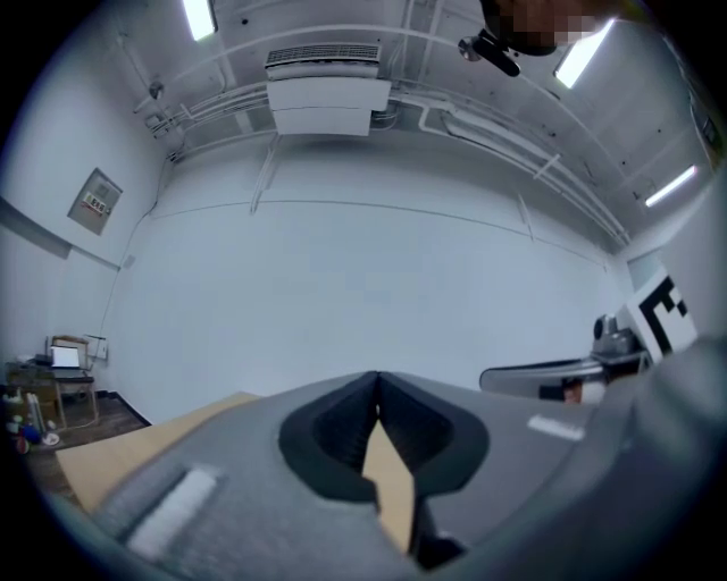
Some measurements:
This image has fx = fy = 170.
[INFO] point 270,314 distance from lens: 0.92 meters.
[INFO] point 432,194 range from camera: 1.27 meters.
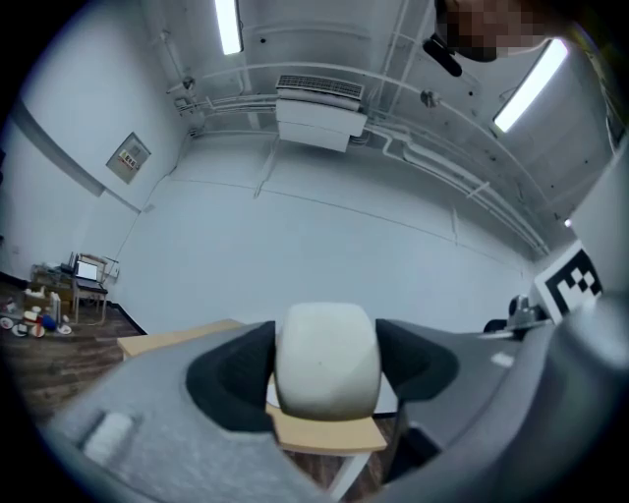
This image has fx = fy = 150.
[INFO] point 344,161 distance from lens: 1.72 meters.
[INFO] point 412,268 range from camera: 1.37 meters.
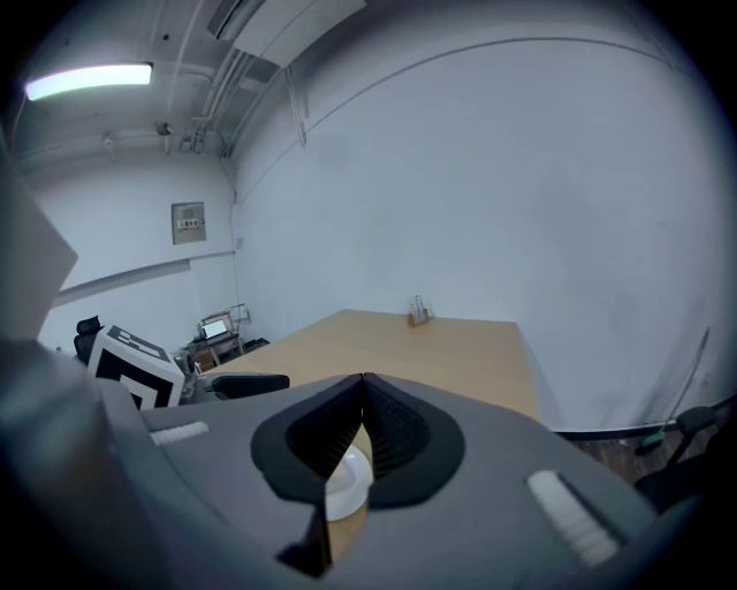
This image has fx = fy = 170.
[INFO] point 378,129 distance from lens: 0.71 meters.
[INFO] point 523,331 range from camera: 0.58 meters.
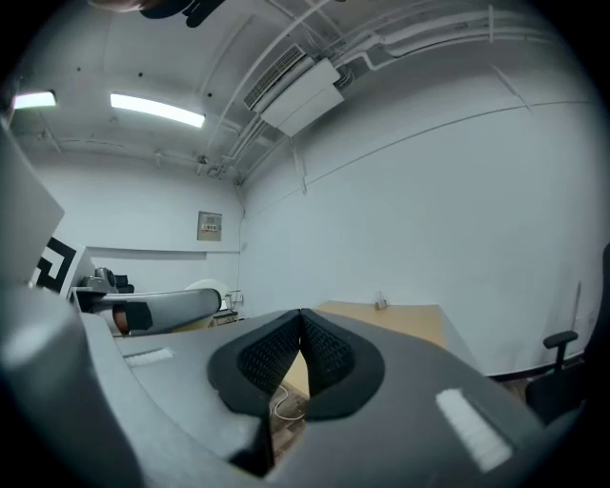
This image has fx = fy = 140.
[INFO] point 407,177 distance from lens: 0.94 meters.
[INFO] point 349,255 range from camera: 1.27 meters.
